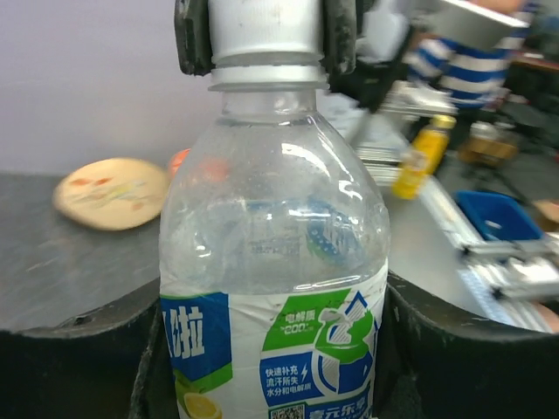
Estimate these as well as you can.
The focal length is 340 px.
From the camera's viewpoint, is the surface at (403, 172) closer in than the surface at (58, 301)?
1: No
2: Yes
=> 1: No
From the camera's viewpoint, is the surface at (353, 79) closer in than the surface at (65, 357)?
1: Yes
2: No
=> 2: No
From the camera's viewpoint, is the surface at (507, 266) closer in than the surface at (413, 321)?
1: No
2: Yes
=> 1: No
